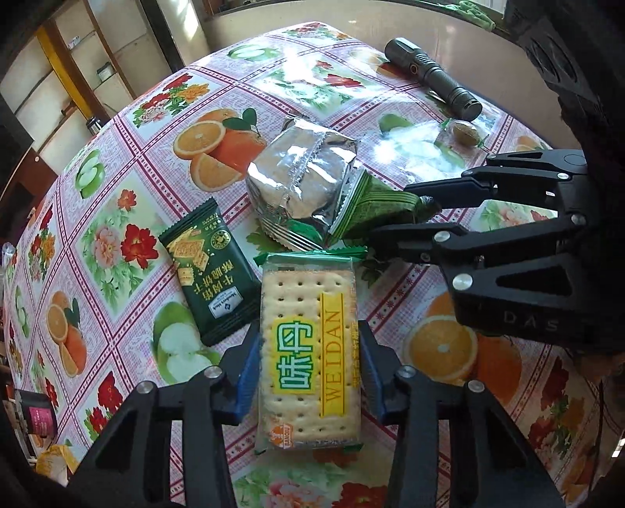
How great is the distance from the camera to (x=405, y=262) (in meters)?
0.14

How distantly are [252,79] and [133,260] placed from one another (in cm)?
21.1

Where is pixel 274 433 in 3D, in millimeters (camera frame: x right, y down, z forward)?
(-15, 74, 86)

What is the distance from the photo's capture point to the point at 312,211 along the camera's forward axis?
14.0 centimetres

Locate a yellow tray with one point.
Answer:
(54, 461)

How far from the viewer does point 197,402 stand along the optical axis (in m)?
0.06

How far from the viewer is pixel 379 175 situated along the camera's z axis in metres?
0.17

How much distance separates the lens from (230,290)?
13.4 centimetres

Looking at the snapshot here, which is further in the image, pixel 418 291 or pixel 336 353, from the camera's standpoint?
pixel 418 291

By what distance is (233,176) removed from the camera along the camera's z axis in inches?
6.57

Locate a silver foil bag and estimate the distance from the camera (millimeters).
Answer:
[300, 180], 143 millimeters

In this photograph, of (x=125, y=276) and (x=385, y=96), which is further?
(x=385, y=96)

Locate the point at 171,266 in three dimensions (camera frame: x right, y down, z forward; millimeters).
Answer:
(-100, 1, 154)

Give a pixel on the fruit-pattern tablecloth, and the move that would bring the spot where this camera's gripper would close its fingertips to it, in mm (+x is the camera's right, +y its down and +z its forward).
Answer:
(117, 242), offset (-162, -53, 25)

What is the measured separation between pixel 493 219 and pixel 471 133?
0.09 metres

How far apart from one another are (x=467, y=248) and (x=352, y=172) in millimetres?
94

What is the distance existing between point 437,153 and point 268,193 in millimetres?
149

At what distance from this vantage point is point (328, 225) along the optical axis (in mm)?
138

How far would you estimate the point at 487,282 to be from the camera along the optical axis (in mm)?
60

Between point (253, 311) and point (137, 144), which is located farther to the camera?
point (137, 144)

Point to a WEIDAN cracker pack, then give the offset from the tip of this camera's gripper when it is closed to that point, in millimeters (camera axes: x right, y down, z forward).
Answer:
(310, 352), offset (1, 4, -29)

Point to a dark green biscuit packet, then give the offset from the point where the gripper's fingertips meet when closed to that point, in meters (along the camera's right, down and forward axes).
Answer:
(211,270), offset (-0.061, -0.031, 0.010)
